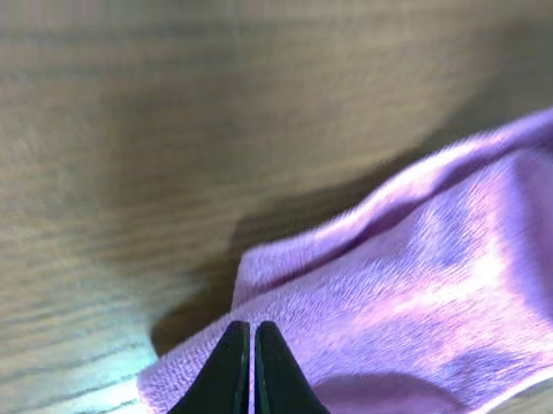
what depth is the point at <293, 312> at
A) 0.144 m
B) 0.061 m
C) 0.040 m
D) 0.094 m
Answer: A
So how far is the point at <351, 122> from the point at <264, 216>?
A) 0.036 m
B) 0.060 m
Answer: B
camera to the point at <351, 122> distance pls
A) 0.174 m
B) 0.109 m
Answer: A
How far away from the viewer does the point at <233, 301> sit?
A) 0.609 m
B) 0.242 m
C) 0.384 m
D) 0.153 m
Answer: D
From the point at <533, 25>, how far is the point at <293, 312>?
A) 0.623 m
B) 1.131 m
C) 0.343 m
D) 0.189 m
Answer: D
What depth does the camera see the point at <533, 25> at?
A) 0.302 m
B) 0.198 m
C) 0.460 m
Answer: B
What's the distance to the point at <264, 216> from the camera position?
A) 0.294 m
B) 0.164 m
Answer: B
